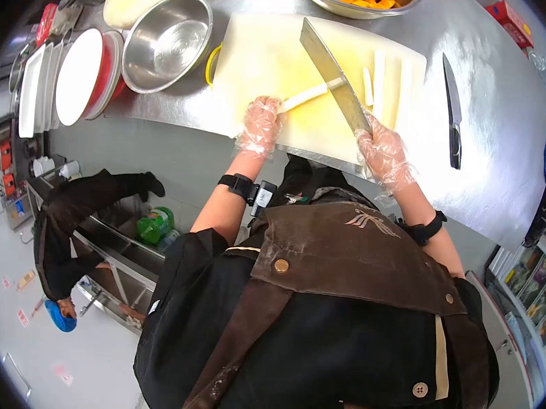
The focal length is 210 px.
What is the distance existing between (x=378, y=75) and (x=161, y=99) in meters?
0.540

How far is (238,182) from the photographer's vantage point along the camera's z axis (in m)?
0.363

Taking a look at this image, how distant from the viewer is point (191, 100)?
454 mm

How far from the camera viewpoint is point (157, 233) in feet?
4.559

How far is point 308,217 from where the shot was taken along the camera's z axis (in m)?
0.239

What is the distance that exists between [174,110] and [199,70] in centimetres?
12.5

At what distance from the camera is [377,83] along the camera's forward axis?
0.352 m

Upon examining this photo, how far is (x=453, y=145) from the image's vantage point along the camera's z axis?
1.220 ft

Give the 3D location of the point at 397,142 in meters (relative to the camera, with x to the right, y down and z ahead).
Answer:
(0.181, -0.094, 0.259)

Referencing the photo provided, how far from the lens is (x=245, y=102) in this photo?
43.0cm

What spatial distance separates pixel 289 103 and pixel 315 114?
0.059 m

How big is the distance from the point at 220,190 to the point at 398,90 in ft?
1.405

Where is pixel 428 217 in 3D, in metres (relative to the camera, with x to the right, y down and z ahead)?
(0.231, 0.018, 0.250)

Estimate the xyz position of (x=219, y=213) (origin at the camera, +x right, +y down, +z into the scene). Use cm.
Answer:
(-8.6, 1.4, 33.1)

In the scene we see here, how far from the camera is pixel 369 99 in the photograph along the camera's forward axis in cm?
37.1

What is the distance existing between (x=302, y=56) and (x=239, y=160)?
0.268 meters

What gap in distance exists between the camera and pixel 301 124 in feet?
1.426

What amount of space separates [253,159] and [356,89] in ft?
0.878
